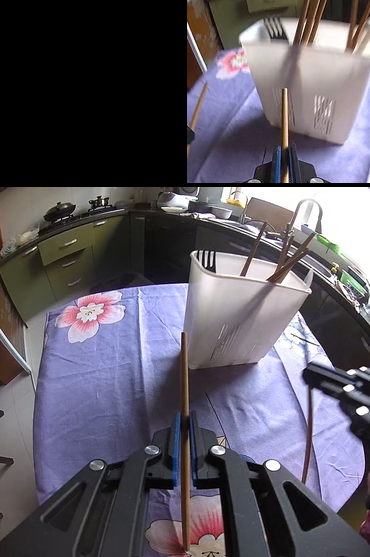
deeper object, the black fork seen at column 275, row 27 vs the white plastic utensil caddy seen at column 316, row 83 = the black fork
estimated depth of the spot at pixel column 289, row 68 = 17.0 cm
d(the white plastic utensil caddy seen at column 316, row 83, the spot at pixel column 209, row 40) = 165.9 cm
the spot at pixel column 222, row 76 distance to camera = 42.0 cm
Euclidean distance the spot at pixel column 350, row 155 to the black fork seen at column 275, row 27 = 21.0 cm
